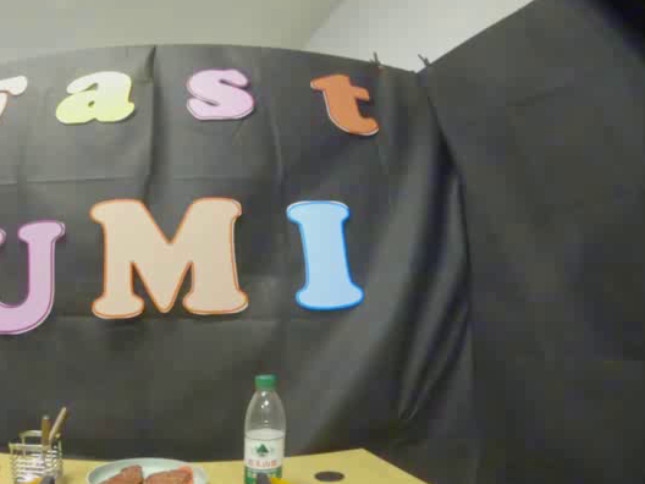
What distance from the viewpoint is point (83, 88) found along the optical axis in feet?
3.326

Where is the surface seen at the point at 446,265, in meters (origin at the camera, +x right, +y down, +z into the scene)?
(0.363, 0.058, 1.123)

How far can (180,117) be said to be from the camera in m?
1.060

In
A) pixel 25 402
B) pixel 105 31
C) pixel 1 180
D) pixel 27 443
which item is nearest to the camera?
pixel 27 443

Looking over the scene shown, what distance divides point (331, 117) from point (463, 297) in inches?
27.80

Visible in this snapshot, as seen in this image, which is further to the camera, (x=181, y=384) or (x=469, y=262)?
(x=469, y=262)

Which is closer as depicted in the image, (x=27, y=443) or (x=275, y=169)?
(x=27, y=443)

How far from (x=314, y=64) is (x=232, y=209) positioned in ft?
2.445

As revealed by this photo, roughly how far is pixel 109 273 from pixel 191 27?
1230mm

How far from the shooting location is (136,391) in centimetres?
77.2

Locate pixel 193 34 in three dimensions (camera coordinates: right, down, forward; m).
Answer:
(-0.387, -0.972, 1.352)

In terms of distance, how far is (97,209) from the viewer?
887 millimetres

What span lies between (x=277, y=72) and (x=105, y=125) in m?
0.591

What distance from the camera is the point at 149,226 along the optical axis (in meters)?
0.914

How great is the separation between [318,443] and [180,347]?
16.81 inches

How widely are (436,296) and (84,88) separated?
1230 millimetres

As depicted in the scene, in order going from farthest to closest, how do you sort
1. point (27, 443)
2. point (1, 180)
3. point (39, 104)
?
point (39, 104)
point (1, 180)
point (27, 443)

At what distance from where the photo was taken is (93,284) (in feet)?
2.699

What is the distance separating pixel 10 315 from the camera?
725mm

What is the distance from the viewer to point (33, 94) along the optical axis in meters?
0.961

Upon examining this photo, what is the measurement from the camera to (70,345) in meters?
0.755

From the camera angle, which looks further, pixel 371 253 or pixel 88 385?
pixel 371 253

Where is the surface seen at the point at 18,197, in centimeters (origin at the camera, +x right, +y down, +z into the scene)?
(-76.5, -18.1, 83.5)
